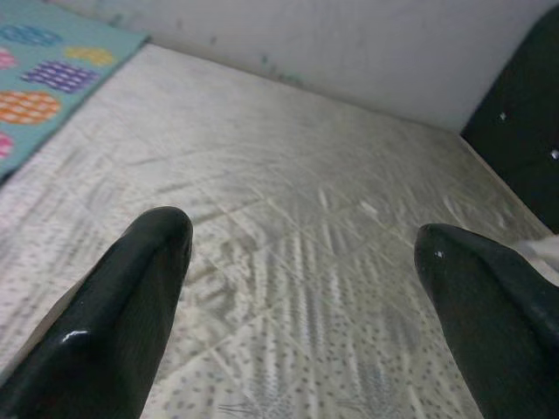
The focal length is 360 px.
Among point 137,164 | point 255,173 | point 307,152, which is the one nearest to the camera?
point 137,164

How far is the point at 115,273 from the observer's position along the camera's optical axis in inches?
2.67

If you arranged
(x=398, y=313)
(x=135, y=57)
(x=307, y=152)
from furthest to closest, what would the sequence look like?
1. (x=135, y=57)
2. (x=307, y=152)
3. (x=398, y=313)

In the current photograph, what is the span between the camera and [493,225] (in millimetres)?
915

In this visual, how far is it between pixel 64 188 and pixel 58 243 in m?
0.117

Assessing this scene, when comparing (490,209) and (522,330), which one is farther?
(490,209)

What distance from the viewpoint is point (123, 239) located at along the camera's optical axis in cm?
7.9

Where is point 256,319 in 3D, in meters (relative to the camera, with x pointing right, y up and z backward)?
(-0.037, -0.149, -0.480)

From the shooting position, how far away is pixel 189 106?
35.01 inches

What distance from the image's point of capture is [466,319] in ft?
0.254

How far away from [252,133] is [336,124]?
1.094ft

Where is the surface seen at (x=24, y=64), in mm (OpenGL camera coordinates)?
(-585, 330, -795)

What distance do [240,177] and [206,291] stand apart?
0.294 m

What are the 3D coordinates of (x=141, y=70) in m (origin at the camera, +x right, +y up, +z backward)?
(-0.388, 0.383, -0.964)

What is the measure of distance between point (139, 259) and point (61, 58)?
40.28 inches

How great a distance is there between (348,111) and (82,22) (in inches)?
34.46

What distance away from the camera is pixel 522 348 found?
2.46 inches

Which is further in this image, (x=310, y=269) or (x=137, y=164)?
(x=137, y=164)

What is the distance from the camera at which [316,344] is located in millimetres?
479

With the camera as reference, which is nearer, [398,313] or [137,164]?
[398,313]

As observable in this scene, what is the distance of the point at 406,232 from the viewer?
2.496 ft

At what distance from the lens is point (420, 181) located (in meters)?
0.976

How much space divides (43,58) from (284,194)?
67.3cm
